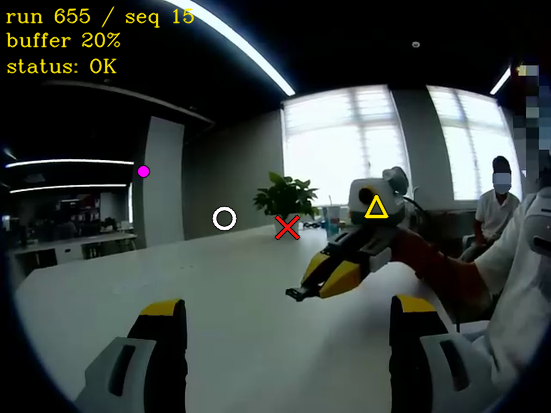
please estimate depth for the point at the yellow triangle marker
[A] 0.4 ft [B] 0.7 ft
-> B
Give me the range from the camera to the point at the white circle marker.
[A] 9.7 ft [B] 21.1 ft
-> A
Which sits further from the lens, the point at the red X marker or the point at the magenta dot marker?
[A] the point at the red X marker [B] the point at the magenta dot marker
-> B
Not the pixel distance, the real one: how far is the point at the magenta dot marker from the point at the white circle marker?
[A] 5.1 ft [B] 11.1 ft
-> A
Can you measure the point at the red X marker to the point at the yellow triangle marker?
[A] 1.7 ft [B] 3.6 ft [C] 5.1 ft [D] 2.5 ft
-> D
